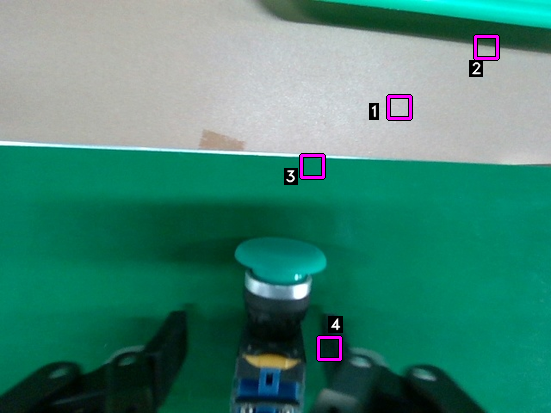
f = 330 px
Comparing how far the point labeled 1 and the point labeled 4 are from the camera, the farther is the point labeled 1.
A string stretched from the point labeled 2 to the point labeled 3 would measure 16 centimeters.
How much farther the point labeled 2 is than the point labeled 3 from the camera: 6 centimeters.
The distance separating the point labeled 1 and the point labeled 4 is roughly 16 centimeters.
